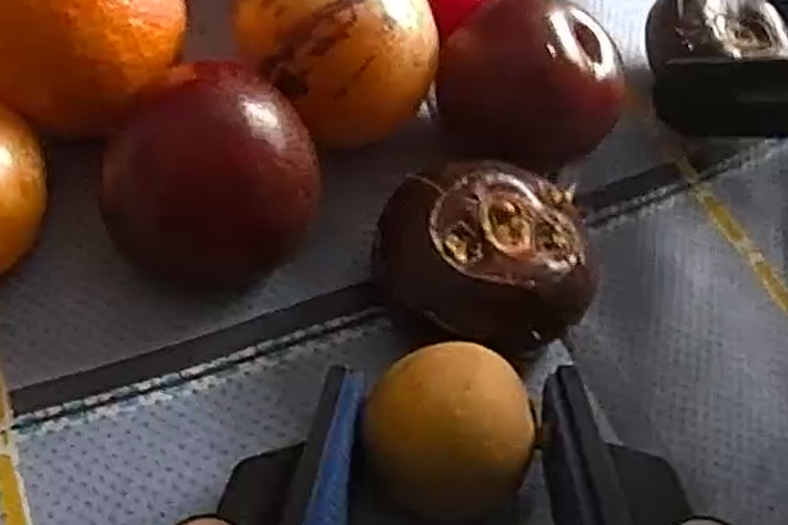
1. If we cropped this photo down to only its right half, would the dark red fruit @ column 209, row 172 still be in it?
No.
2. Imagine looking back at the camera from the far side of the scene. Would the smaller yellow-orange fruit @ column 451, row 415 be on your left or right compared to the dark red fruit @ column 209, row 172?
Left.
